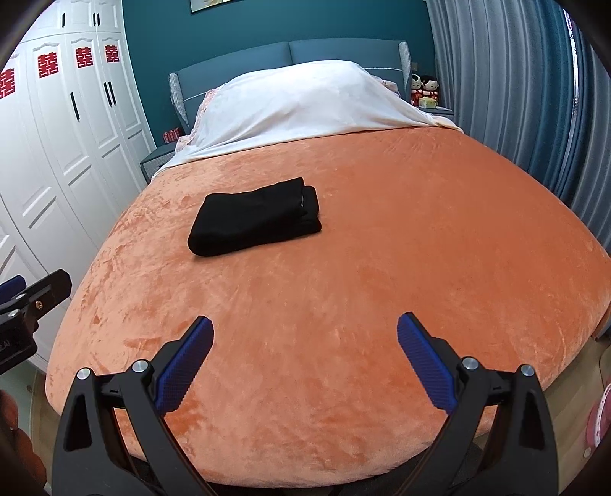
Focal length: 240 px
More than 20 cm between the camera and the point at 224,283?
Yes.
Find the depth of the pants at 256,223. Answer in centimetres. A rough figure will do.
48
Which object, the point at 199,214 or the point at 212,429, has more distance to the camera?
point at 199,214
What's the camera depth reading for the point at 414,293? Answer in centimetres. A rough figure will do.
34
